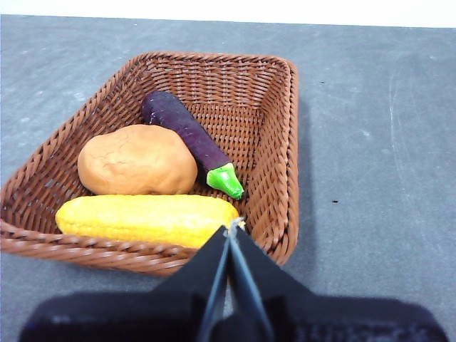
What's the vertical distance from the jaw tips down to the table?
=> ~103 millimetres.
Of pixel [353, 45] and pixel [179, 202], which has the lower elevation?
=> Pixel [353, 45].
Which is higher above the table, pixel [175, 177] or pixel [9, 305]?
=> Pixel [175, 177].
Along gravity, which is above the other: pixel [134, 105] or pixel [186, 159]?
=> Pixel [186, 159].
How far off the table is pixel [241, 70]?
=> ~52 millimetres.
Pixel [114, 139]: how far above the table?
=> ~69 millimetres.
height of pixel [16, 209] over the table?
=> ~53 millimetres.
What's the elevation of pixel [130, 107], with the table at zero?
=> ~34 millimetres.
